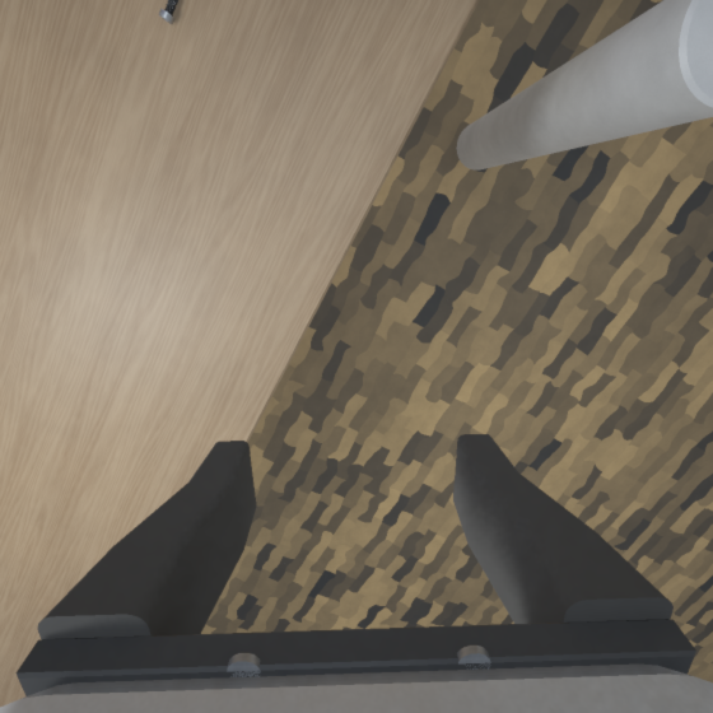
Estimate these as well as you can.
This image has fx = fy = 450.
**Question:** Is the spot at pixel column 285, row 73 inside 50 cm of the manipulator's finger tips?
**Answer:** Yes

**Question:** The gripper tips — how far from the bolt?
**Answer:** 32.7 cm

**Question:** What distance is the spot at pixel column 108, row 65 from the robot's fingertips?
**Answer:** 33.7 cm

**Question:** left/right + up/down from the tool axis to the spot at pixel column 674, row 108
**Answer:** Right by 23.5 cm, up by 12.5 cm

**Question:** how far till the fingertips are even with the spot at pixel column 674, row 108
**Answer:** 25.6 cm

